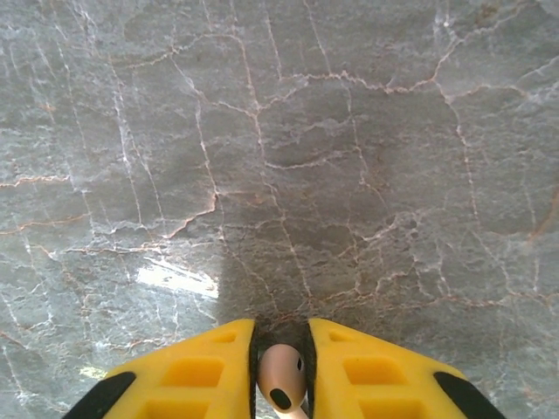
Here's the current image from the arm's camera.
- Guess how far the spot at pixel column 129, row 101 is from the lens. Use cm.
- From the lens, the spot at pixel column 129, row 101 is about 8.5cm away.
- Guess how far the spot at pixel column 341, row 71 is from the lens. Use cm.
- From the lens, the spot at pixel column 341, row 71 is about 7.6cm away.
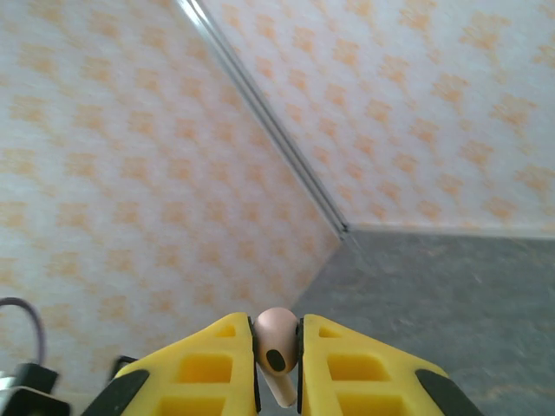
- Guess how far the spot at pixel column 474, row 109 is from the lens. Use cm.
- From the lens, the spot at pixel column 474, row 109 is about 52.8cm away.
- Guess how far the spot at pixel column 536, row 298 is from the lens. Use cm.
- From the lens, the spot at pixel column 536, row 298 is about 48.6cm away.
